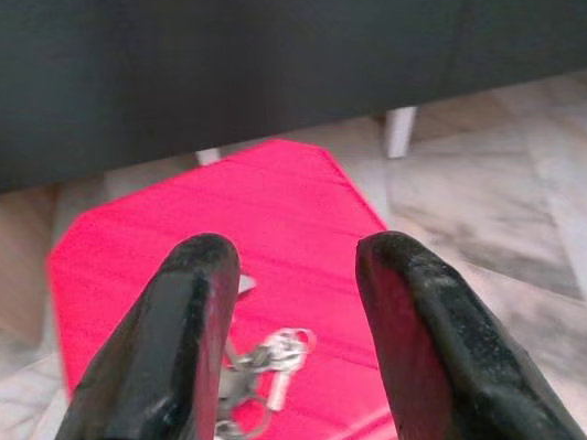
Let me know the depth of point (116, 207). Measure in inches. Roughly is fine. Use a full sentence. In this image, the depth of point (116, 207) is roughly 16 in.
Distance of point (401, 410) from camera < 1 in? Yes or no? no
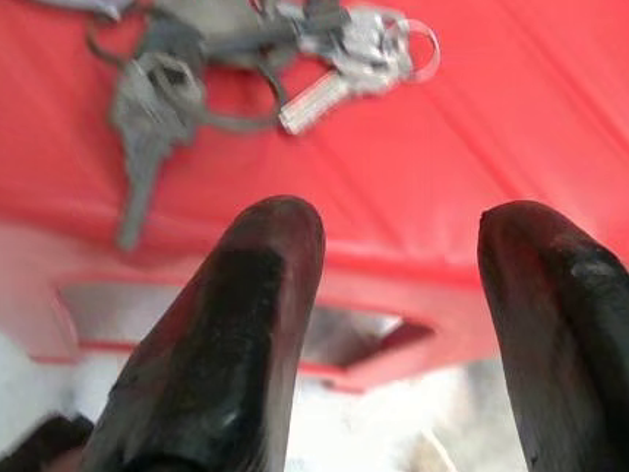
Let me know the depth of point (278, 455). Measure in inches. Roughly is fine. Use a full sentence. In this image, the depth of point (278, 455) is roughly 3 in.
Distance of point (290, 142) from camera < 2.8 in? Yes or no? no
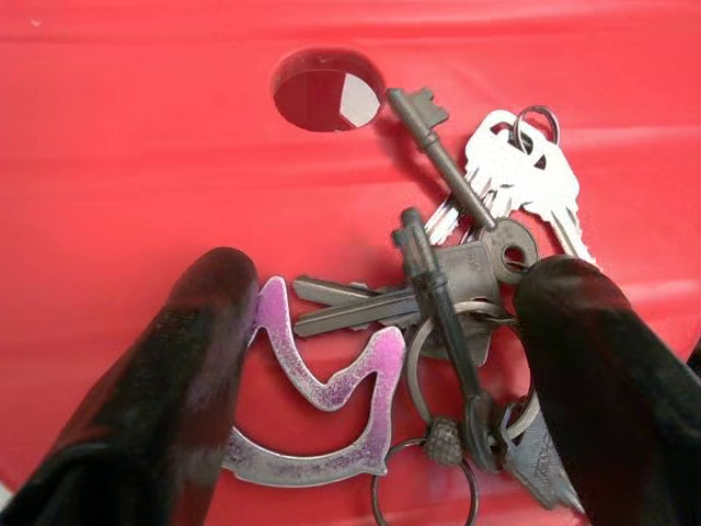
Let me know the depth of point (512, 483). Measure in inches. Roughly is fine. Use a full sentence. In this image, the depth of point (512, 483) is roughly 4 in.
Distance of point (91, 122) from camera < 8 in? Yes or no? yes
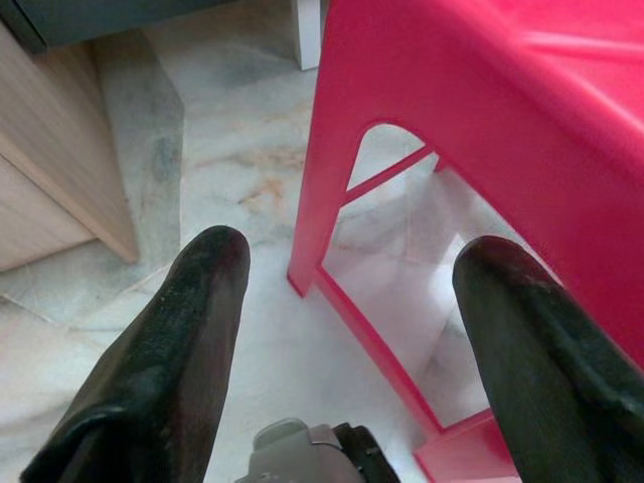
Let me know the depth of point (476, 137). Measure in inches. Roughly is fine. Use a full sentence. In this image, the depth of point (476, 137) is roughly 7 in.
Distance of point (335, 27) from camera < 20 in? Yes or no? yes
